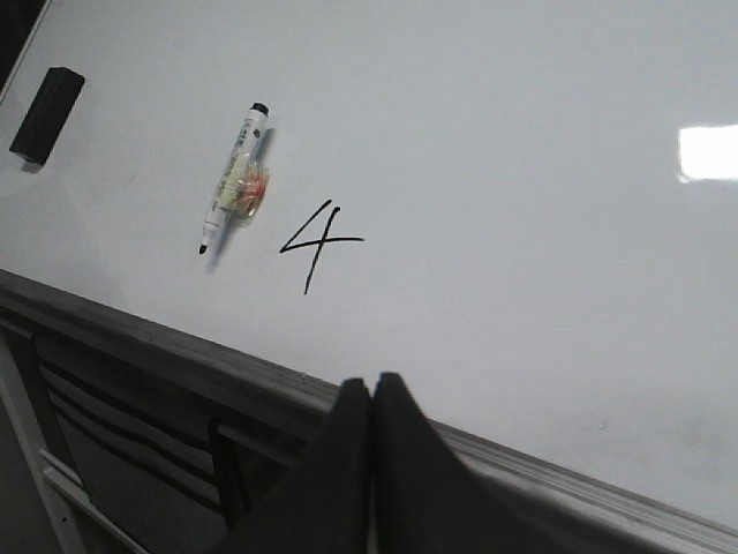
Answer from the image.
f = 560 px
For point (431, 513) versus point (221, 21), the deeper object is point (221, 21).
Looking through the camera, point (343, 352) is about 36.6 centimeters away.
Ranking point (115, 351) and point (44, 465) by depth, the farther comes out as point (44, 465).
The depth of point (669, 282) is 27.2 centimeters.
